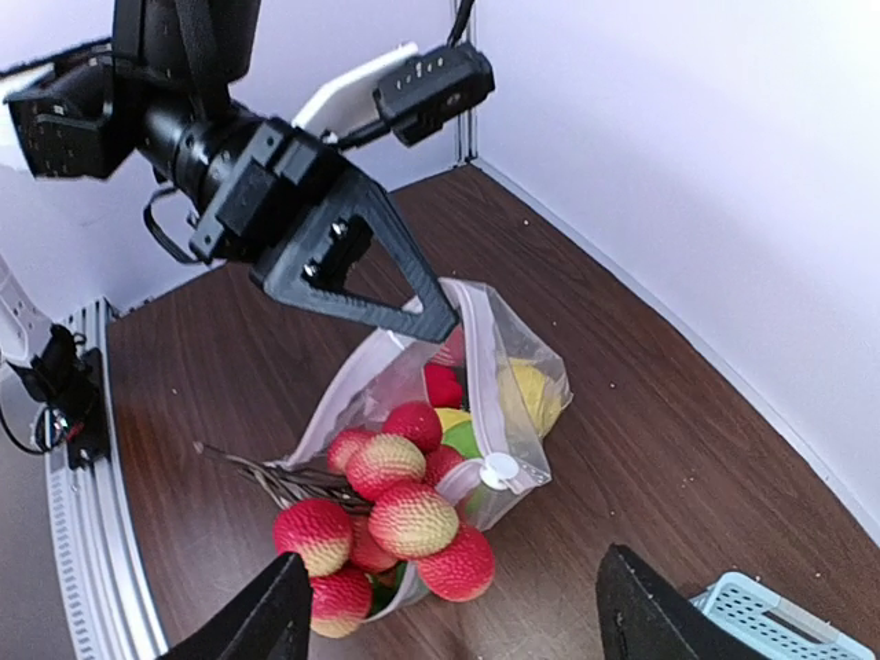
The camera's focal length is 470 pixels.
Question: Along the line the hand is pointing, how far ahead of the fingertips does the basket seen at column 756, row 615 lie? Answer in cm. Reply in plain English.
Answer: Roughly 10.6 cm ahead of the tips.

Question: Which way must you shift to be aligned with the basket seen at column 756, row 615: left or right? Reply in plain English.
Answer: Looks like right.

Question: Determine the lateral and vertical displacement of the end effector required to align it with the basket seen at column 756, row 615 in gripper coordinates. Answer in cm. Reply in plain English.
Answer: Move 27.3 cm right and 26.5 cm down.

